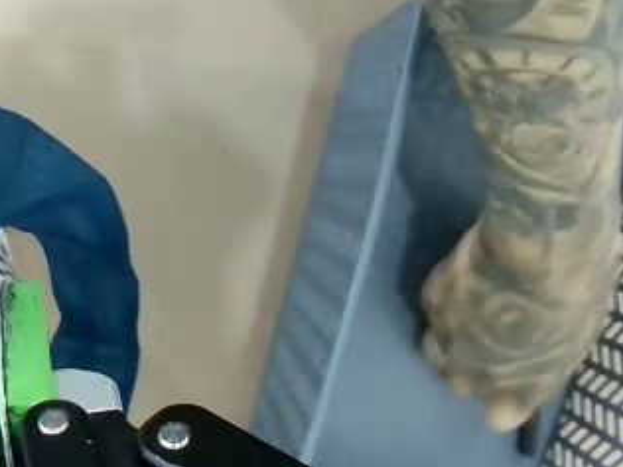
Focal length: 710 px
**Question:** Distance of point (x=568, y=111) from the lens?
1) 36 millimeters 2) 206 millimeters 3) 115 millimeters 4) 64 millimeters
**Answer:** 2

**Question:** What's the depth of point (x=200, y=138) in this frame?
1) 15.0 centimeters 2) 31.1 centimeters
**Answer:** 2

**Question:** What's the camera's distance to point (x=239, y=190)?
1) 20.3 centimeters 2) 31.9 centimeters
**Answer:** 2

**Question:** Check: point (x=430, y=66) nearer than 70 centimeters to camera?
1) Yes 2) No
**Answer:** 1

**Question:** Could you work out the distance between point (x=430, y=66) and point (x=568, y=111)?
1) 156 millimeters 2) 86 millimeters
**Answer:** 1

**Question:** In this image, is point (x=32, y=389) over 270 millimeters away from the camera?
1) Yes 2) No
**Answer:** 2

